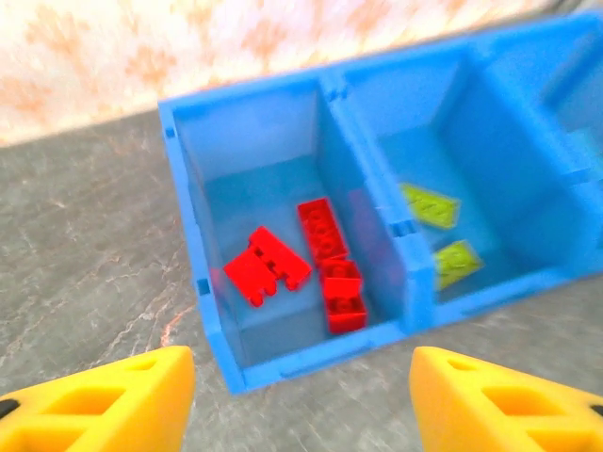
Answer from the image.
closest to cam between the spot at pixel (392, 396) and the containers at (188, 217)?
The containers at (188, 217) is nearer.

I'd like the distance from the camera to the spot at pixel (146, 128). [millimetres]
Approximately 442 millimetres.

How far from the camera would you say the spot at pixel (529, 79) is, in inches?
About 16.9 inches.

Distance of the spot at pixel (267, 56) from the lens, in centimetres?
It's roughly 48.8 centimetres from the lens.

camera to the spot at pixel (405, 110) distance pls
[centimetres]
Somewhere near 41.0 centimetres.

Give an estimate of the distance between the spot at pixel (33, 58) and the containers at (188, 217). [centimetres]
I get 28.6 centimetres.

